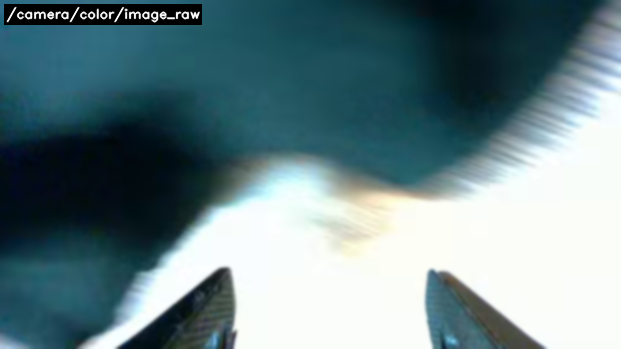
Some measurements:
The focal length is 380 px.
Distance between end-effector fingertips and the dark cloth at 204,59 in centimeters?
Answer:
~7.2 cm
